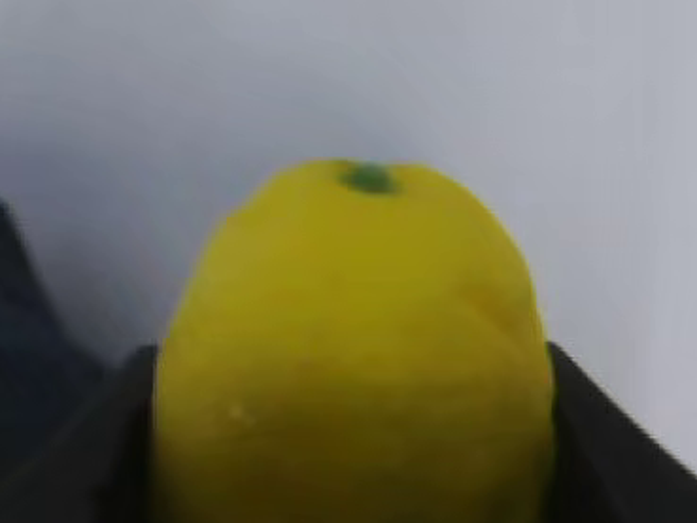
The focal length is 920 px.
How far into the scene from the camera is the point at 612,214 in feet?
0.93

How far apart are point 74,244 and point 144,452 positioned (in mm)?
243

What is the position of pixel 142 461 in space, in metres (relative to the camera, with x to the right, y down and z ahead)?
(-0.021, 0.021, 0.097)

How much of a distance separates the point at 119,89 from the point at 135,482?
0.25m

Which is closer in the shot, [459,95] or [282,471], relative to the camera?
[282,471]

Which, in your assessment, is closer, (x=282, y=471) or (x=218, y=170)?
(x=282, y=471)

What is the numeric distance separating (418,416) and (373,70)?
22.2 cm

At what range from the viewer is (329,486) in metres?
0.09

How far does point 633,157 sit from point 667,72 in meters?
0.03

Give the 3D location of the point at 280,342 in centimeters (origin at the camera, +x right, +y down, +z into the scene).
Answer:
(-0.7, 0.8, 9.4)

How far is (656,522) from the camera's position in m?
0.08

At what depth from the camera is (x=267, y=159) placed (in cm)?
31.3

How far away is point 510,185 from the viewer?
291mm

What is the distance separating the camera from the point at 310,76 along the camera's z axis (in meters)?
0.31

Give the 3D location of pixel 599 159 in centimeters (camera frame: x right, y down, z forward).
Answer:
(7.7, -3.1, 28.3)

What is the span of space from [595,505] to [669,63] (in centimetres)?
22.0

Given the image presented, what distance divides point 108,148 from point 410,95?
110 mm

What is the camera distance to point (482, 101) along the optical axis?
0.29 m

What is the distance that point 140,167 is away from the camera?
1.059ft

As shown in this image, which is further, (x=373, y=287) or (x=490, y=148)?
(x=490, y=148)

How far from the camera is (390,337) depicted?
0.310 feet
